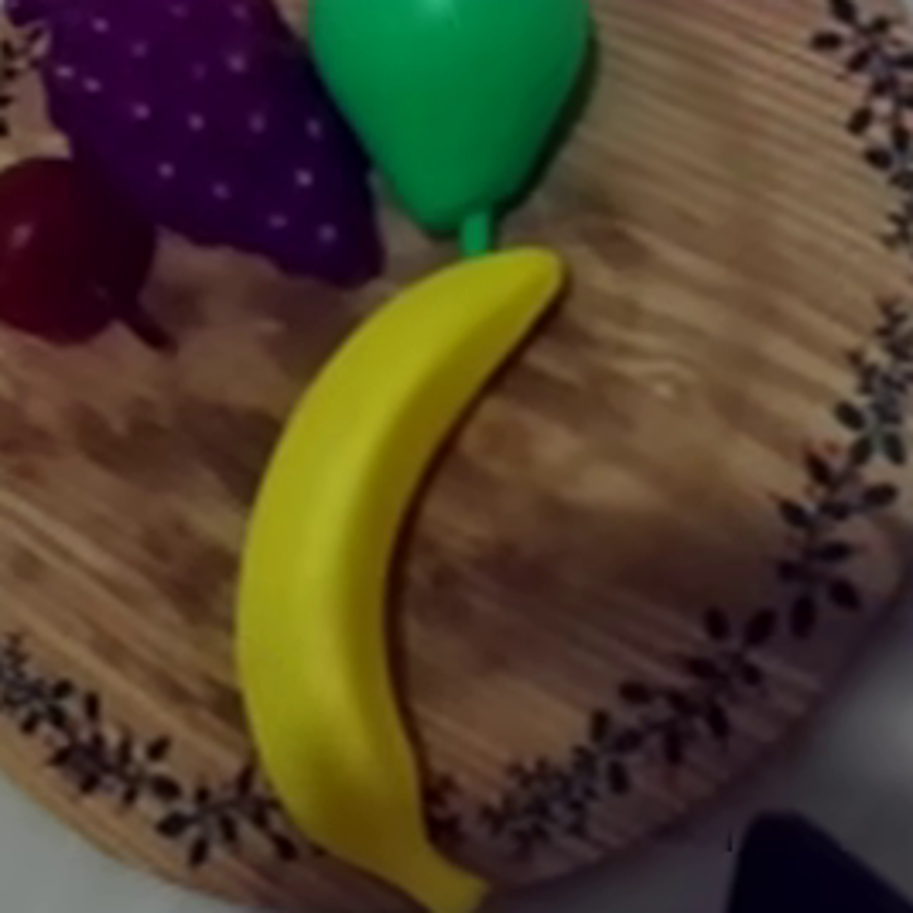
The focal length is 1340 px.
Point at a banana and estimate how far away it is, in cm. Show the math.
Location: (425, 353)
Endpoints: (346, 859), (420, 282)
Size in the image = sqrt((420 - 346)^2 + (859 - 282)^2) = 582 px
Physical size: about 12.6 cm
Depth = focal length * physical size / size in the image = 1340 * 12.6 / 582 = 29.0 cm
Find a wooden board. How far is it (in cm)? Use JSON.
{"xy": [665, 541], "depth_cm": 28.6}
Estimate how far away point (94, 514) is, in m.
0.344
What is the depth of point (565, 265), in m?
0.304
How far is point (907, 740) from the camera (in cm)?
27.0
